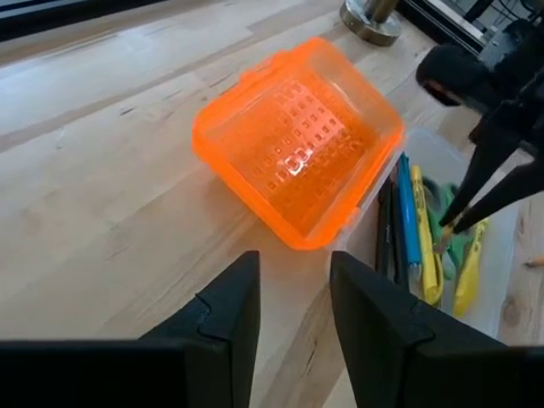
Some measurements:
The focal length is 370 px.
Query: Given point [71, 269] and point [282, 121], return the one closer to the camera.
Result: Point [71, 269].
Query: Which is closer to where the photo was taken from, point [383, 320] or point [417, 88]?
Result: Point [383, 320].
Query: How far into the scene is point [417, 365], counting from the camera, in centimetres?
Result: Roughly 5.7 cm.
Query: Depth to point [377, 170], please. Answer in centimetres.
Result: Roughly 34.6 cm.
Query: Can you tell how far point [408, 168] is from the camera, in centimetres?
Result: Roughly 37.9 cm.
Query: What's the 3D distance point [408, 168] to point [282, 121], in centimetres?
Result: Roughly 13.9 cm.
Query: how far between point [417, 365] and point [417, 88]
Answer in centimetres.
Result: Roughly 52.7 cm.
